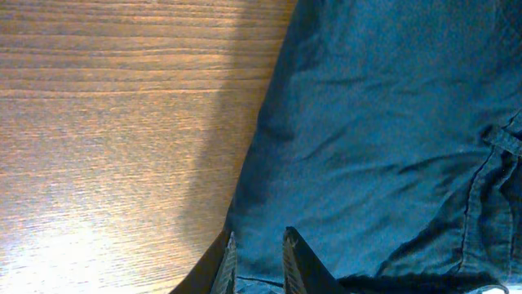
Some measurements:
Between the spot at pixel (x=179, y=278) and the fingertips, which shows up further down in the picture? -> The spot at pixel (x=179, y=278).
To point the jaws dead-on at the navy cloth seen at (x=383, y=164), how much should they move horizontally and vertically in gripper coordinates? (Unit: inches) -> 3.6 in right and 1.1 in down.
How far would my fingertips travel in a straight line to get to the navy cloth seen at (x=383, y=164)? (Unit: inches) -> 5.5 in.
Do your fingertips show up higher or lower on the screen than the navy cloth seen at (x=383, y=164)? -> Lower.
